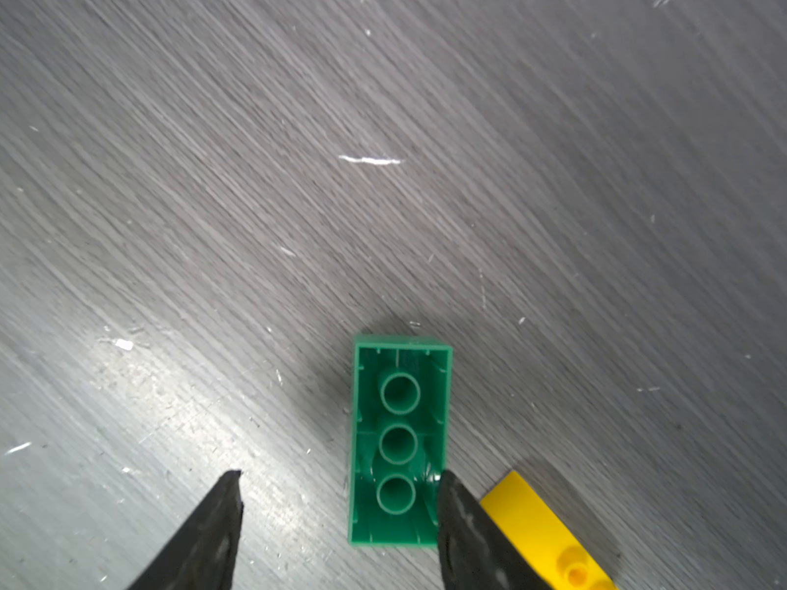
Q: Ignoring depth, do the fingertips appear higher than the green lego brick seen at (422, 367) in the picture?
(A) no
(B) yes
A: A
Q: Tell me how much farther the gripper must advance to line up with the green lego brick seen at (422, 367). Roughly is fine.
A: 4cm
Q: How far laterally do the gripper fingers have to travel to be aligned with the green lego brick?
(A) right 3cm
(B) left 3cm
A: A
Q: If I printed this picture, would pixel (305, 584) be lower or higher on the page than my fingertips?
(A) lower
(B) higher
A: A
